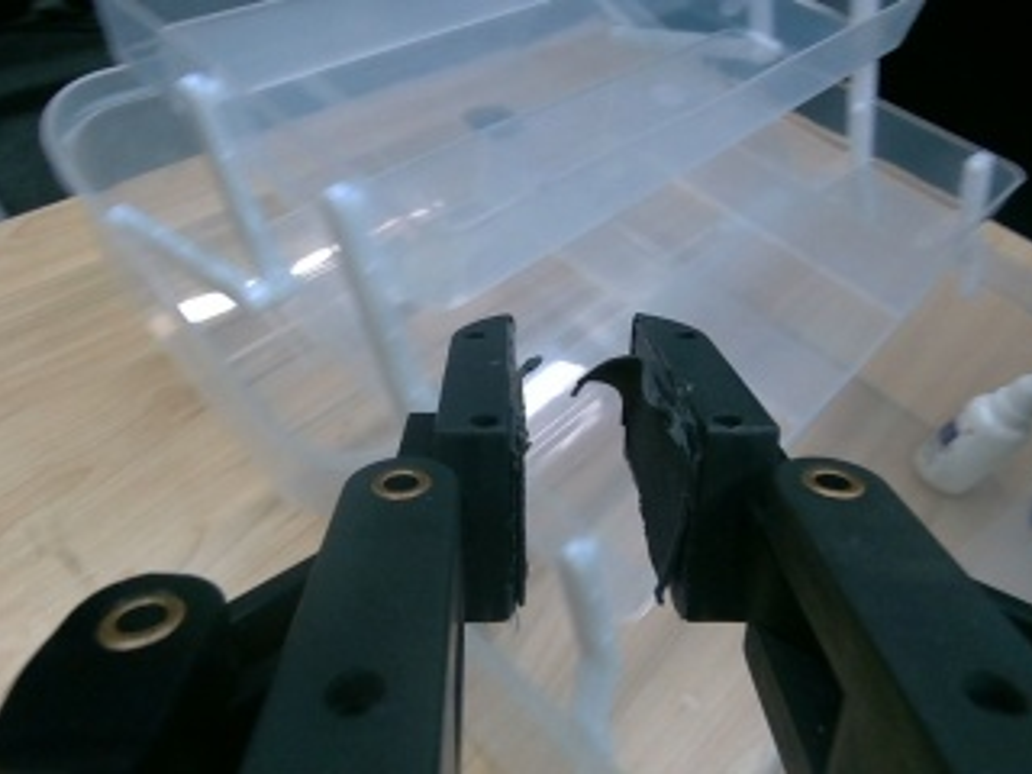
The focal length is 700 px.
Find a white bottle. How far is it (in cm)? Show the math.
Position in the image: (985, 433)
Edges: (970, 404), (1013, 447)
Size in the image = √((1013 - 970)² + (447 - 404)²) = 61 px
Physical size ≈ 2.8 cm
Distance = focal length · physical size / size in the image = 700 · 2.8 / 61 = 32.1 cm
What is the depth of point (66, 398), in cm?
33.5
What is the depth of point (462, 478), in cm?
8.2
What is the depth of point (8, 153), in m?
1.421
